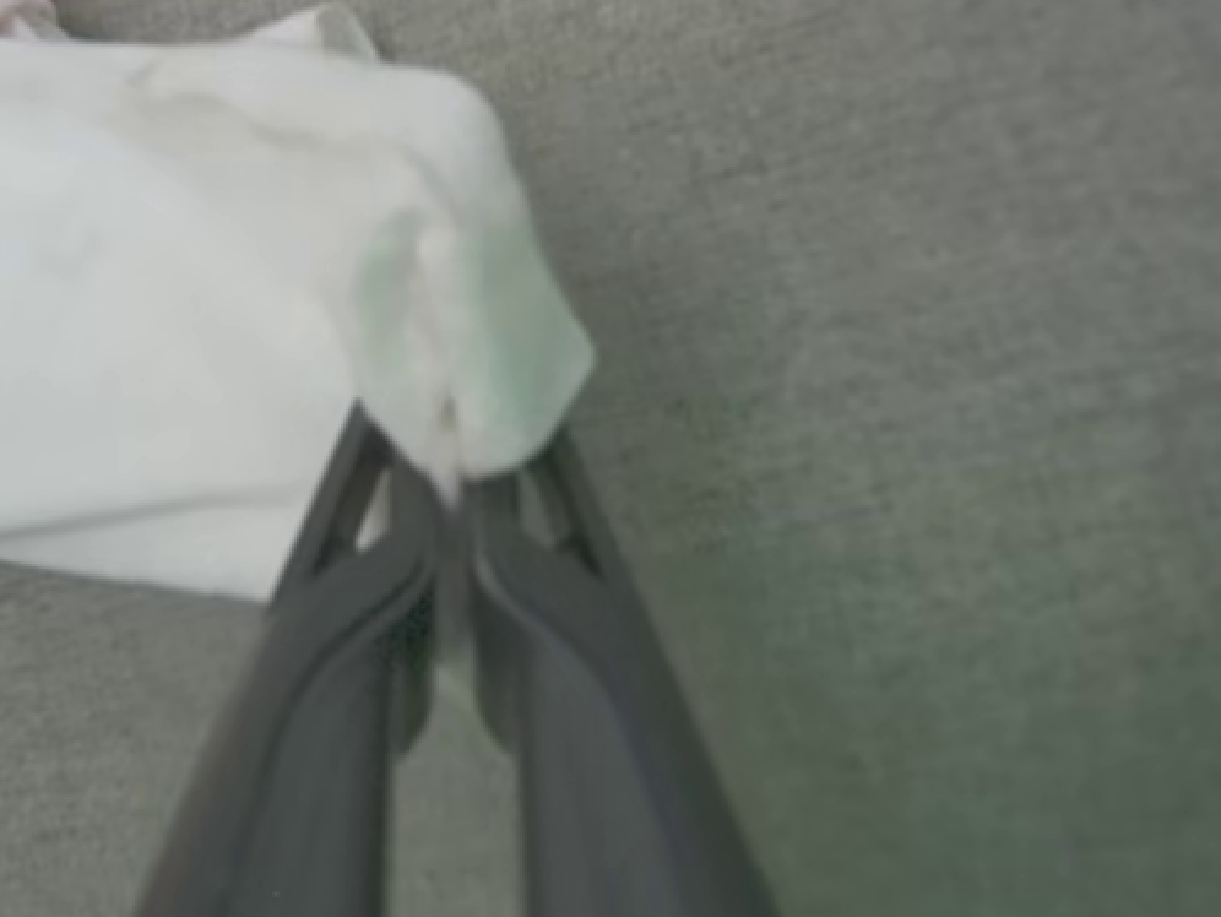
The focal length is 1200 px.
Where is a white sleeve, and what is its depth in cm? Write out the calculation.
Location: (106, 248)
Opposite edges: (139, 45), (139, 579)
Size in the image = 579 - 45 = 534 px
Real size ~ 6.0 cm
Depth = focal length * real size / size in the image = 1200 * 6.0 / 534 = 13.5 cm
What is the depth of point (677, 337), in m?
0.13
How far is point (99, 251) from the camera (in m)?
0.13
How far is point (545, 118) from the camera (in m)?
0.14
